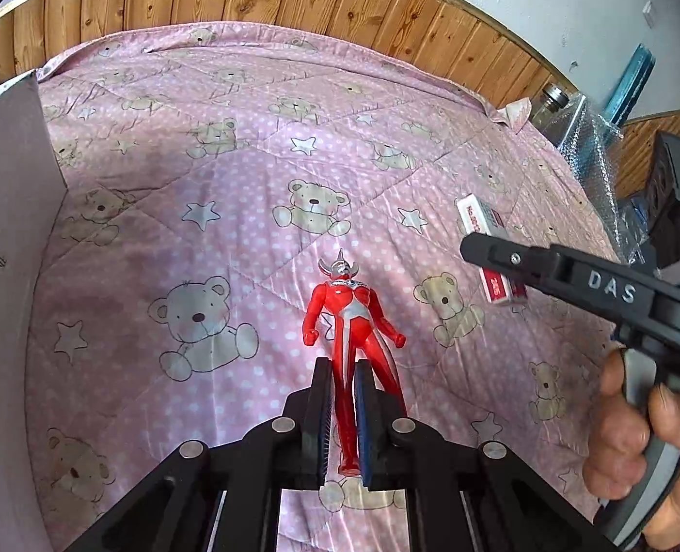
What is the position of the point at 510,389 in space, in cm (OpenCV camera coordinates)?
(13.6, 8.8, 19.6)

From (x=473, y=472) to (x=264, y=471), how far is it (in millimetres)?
54

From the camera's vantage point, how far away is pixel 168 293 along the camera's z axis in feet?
0.526

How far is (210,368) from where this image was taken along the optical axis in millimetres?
147

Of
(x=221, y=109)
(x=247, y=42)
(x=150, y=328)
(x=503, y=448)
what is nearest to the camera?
(x=503, y=448)

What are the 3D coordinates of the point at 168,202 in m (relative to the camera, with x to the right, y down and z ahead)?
(-0.130, -0.057, 0.195)

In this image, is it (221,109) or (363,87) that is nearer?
(221,109)

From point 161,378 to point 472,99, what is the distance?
73.7 centimetres

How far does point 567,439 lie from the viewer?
18.3 centimetres

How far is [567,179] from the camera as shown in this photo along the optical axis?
50.0 centimetres

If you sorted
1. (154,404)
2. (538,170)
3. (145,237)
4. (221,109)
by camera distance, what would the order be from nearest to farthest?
(154,404), (145,237), (221,109), (538,170)

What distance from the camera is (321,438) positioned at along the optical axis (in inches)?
2.96

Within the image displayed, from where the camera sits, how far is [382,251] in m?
0.228

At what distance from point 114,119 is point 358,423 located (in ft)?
1.204

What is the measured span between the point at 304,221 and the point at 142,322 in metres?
0.135

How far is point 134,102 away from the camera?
0.808ft

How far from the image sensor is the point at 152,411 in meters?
0.123

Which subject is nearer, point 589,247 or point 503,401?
point 503,401

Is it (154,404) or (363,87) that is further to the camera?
(363,87)

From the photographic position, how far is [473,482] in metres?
0.060

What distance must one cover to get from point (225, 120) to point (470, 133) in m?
0.411

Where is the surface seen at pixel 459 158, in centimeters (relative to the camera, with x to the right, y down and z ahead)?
(16.6, -16.6, 37.0)

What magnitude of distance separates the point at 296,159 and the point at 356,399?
0.747ft
